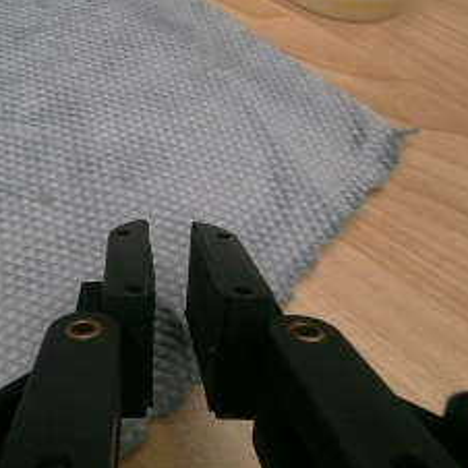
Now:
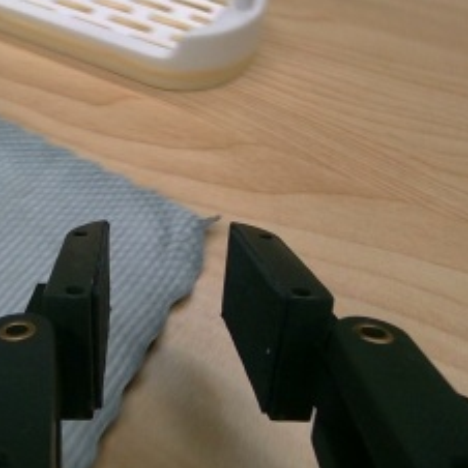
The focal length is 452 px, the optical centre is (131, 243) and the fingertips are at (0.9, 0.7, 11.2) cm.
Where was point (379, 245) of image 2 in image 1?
out of view
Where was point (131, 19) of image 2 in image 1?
out of view
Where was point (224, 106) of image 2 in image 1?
[378, 42]
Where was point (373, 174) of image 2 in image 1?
out of view
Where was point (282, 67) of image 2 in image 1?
[434, 16]
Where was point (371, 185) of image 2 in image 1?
out of view
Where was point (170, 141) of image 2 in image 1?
[327, 63]
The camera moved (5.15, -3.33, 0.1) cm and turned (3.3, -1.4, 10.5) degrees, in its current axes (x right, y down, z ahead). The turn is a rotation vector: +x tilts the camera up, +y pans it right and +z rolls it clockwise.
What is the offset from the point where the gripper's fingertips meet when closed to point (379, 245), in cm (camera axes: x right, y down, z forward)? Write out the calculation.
Same point in image 1: out of view, so can't triangulate
Depth by eye ~ 14.5 cm
Right of the camera = (x - centre x) * depth / focal length = (379 - 131) * 14.5 / 452 = 8.0 cm
Down from the camera = (y - centre y) * depth / focal length = (245 - 243) * 14.5 / 452 = 0.1 cm
From the fingertips = (right, down, depth) - fingertips = (8.0, 0.1, 14.5) - (0.9, 0.7, 11.2) = (7.1, -0.6, 3.3) cm
Between the fingers? no
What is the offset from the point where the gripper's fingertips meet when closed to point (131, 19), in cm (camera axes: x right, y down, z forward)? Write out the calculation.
Same point in image 1: out of view, so can't triangulate
Depth by eye ~ 20.0 cm
Right of the camera = (x - centre x) * depth / focal length = (131 - 131) * 20.0 / 452 = 0.0 cm
Down from the camera = (y - centre y) * depth / focal length = (19 - 243) * 20.0 / 452 = -9.9 cm
From the fingertips = (right, down, depth) - fingertips = (0.0, -9.9, 20.0) - (0.9, 0.7, 11.2) = (-0.9, -10.6, 8.8) cm
Between the fingers? no
